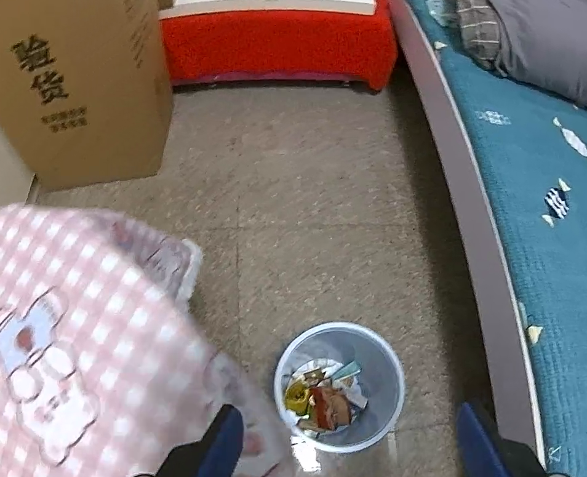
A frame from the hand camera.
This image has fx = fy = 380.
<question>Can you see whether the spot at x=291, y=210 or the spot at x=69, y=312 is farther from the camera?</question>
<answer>the spot at x=291, y=210</answer>
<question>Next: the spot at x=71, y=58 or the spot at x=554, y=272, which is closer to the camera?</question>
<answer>the spot at x=554, y=272</answer>
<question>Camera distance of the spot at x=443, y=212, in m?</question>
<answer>about 1.152 m</answer>
